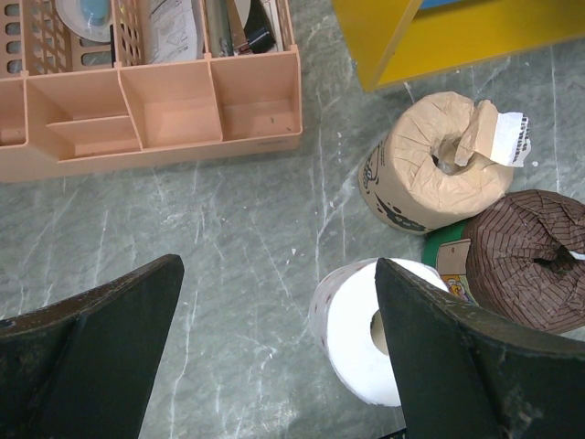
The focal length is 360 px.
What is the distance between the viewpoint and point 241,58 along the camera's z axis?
0.326 m

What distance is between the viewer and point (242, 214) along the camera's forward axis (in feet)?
1.292

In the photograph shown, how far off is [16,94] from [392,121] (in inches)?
15.28

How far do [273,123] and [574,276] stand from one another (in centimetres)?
31.5

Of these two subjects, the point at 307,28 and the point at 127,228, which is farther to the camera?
the point at 307,28

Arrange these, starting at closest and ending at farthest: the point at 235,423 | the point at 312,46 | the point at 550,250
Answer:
1. the point at 550,250
2. the point at 235,423
3. the point at 312,46

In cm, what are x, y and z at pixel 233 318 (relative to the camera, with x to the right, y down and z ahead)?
(-6.1, 10.2, 37.6)

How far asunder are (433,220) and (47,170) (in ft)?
1.266

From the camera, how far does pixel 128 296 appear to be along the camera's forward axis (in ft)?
0.352

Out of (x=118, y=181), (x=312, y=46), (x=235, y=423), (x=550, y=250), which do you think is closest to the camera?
(x=550, y=250)

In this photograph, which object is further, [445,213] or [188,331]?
[188,331]

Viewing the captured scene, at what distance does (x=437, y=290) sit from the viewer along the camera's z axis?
0.359ft

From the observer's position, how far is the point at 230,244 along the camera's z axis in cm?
38.8

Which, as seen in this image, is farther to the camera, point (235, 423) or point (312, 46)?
point (312, 46)

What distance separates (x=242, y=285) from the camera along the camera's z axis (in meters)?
0.382

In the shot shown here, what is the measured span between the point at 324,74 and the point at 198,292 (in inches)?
11.40

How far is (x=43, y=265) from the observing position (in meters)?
0.371

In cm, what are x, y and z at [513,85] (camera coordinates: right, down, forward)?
(27.6, -17.0, 44.0)

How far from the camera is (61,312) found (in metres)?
0.085

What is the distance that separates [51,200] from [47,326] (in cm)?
37.4

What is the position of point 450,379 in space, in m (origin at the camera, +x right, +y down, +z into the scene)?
(0.039, 0.039, 0.087)

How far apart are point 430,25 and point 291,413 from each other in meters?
0.476

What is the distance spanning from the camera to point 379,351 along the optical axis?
0.268 m
